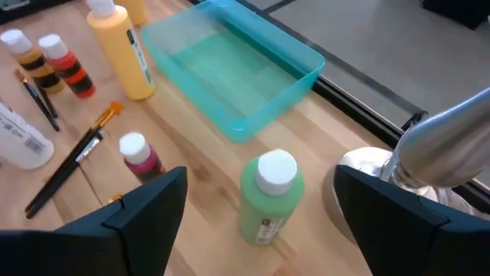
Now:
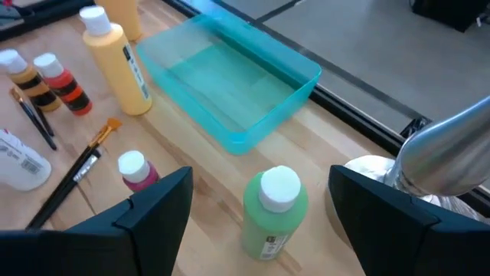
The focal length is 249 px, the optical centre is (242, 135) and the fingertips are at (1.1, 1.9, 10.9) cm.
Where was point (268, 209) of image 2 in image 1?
[264, 192]
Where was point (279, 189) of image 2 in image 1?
[276, 171]
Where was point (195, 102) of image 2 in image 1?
[198, 88]
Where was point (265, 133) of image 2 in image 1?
[265, 122]
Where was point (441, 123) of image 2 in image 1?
[441, 114]
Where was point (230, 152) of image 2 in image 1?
[231, 139]
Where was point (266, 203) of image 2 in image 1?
[262, 185]
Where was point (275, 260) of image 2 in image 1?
[270, 244]
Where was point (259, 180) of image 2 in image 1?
[256, 162]
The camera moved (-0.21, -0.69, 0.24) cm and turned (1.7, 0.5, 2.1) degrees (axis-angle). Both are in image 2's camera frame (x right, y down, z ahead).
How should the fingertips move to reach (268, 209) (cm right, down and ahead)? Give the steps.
Match in image 1: (264, 192)
Lens distortion: small
Without the rotation = (264, 192) rotated by (-1.7, -0.5, -2.1) degrees = (264, 199)
Disparity in y = 199 − 209 = -10 px
Pixels from centre = 199 − 135 = 64 px
Depth = (focal length × move down − pixels from centre × move ahead) ÷ disparity = (249 × (-0.69) − 64 × 0.24) ÷ (-10) = (-171.81 − 15.36) ÷ (-10) = -187.17 ÷ (-10) = 18.7 cm
Right of the camera = (x − centre x) × depth ÷ focal length = (268 − 242) × 18.7 ÷ 249 = 2.0 cm
Down from the camera = (y − centre y) × depth ÷ focal length = (209 − 135) × 18.7 ÷ 249 = 5.6 cm
From the fingertips = (right, down, depth) − fingertips = (2.0, 5.6, 18.7) − (1.1, 1.9, 10.9) = (0.9, 3.7, 7.8) cm
Would closing now pinch that exact spot? no
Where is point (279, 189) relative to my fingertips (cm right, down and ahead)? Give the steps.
Match in image 1: (276, 171)
Lens distortion: small, but there's too little parallax to triangulate reliably
Estimated depth ≈ 16.5 cm
Right of the camera = (x − centre x) × depth ÷ focal length = (279 − 242) × 16.5 ÷ 249 = 2.5 cm
Down from the camera = (y − centre y) × depth ÷ focal length = (189 − 135) × 16.5 ÷ 249 = 3.6 cm
From the fingertips = (right, down, depth) − fingertips = (2.5, 3.6, 16.5) − (1.1, 1.9, 10.9) = (1.4, 1.7, 5.6) cm
Would closing now pinch that exact spot? no
